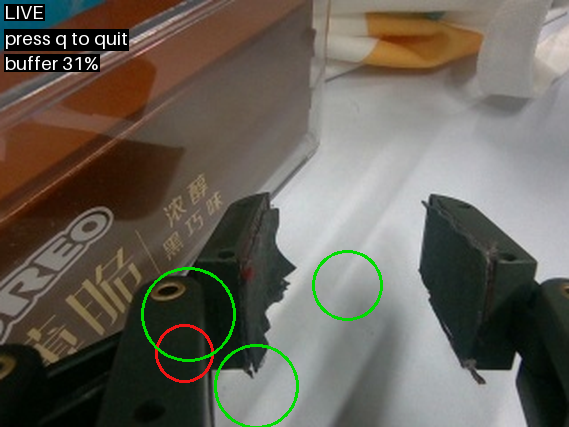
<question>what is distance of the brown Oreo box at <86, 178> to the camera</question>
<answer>The camera is 0.077 m from the brown Oreo box at <86, 178>.</answer>
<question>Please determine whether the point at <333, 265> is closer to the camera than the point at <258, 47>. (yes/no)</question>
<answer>no</answer>
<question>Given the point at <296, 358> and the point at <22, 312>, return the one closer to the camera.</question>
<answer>The point at <22, 312>, it seems.</answer>
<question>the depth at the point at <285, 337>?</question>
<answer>About 0.115 m from the camera.</answer>
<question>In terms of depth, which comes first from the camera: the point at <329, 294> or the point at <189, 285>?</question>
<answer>The point at <189, 285> is nearer the lens.</answer>
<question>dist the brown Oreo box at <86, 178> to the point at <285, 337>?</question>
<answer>Close to 0.070 m.</answer>
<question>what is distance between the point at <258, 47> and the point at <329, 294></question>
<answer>That's roughly 0.076 m.</answer>
